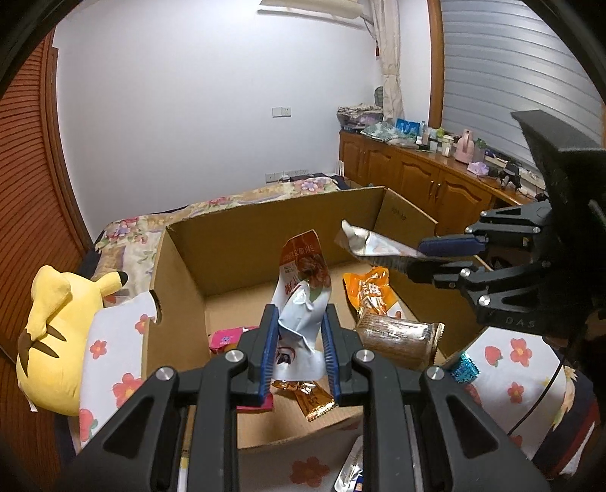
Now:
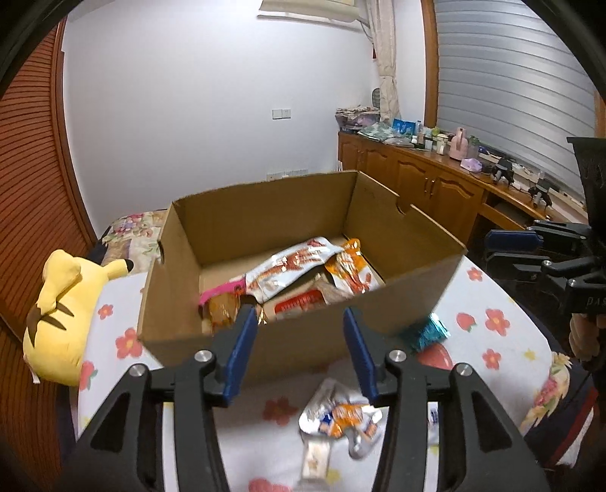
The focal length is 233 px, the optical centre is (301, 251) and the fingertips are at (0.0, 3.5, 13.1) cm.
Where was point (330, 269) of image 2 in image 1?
[355, 303]
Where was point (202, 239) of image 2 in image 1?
[204, 268]
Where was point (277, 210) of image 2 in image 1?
[292, 234]
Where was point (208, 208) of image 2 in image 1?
[210, 232]
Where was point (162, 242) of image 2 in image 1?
[155, 289]
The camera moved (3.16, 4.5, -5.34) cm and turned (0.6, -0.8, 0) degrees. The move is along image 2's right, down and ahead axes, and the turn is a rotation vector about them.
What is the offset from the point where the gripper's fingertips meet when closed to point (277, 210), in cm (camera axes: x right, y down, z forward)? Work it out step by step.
In image 1: (292, 234)
Lens distortion: small
With the camera's turn undone = (292, 234) rotated by (-0.6, 0.8, 0) degrees = (295, 236)
Shift in y = 236 − 210 = 26 px
Pixels from centre = 236 − 251 = -15 px
Depth = (focal length × move down − pixels from centre × move ahead) / shift = (233 × 4.5 − (-15) × (-5.34)) / 26 = (1048.5 − 80.1) / 26 = 968.4 / 26 = 37.2 cm
Right of the camera = (x − centre x) × depth / focal length = (277 − 301) × 37.2 / 233 = -3.8 cm
Down from the camera = (y − centre y) × depth / focal length = (210 − 251) × 37.2 / 233 = -6.5 cm
From the fingertips = (right, down, depth) − fingertips = (-3.8, -6.5, 37.2) − (0.0, 3.5, 13.1) = (-3.8, -10.0, 24.1) cm
Between the fingers? no
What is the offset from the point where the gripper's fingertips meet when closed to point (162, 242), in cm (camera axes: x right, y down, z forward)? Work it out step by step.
In image 1: (155, 289)
Lens distortion: too large to triangulate
Depth ≈ 22.2 cm
Right of the camera ≈ -15.2 cm
Down from the camera ≈ -1.0 cm
From the fingertips = (right, down, depth) − fingertips = (-15.2, -1.0, 22.2) − (0.0, 3.5, 13.1) = (-15.2, -4.5, 9.1) cm
Between the fingers? no
